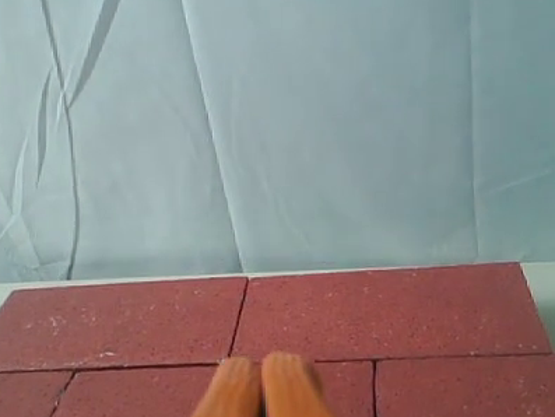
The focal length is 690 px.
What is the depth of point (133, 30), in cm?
62.9
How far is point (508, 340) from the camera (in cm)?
51.3
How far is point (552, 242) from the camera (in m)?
0.670
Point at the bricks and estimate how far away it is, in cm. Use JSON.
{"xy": [382, 318], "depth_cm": 55.6}
